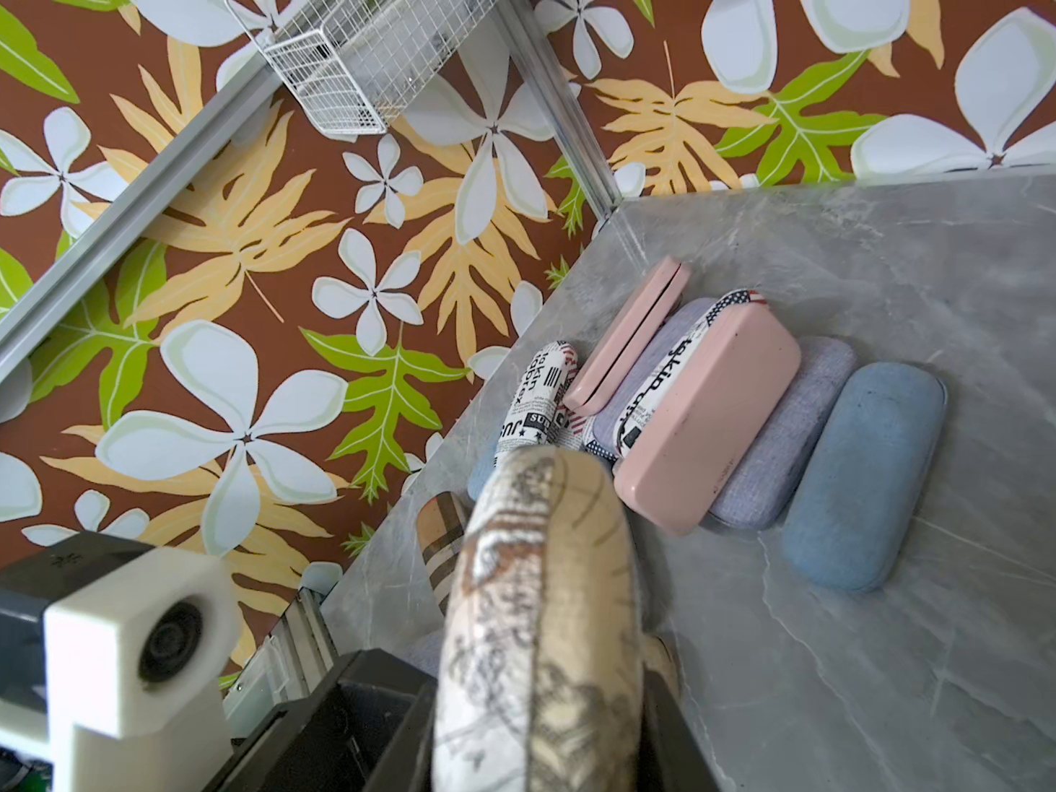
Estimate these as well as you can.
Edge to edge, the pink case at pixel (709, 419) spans 74 mm.
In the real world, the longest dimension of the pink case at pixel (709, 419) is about 163 mm.
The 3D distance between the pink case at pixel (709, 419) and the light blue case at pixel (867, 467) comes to 102 mm.
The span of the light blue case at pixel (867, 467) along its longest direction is 160 mm.
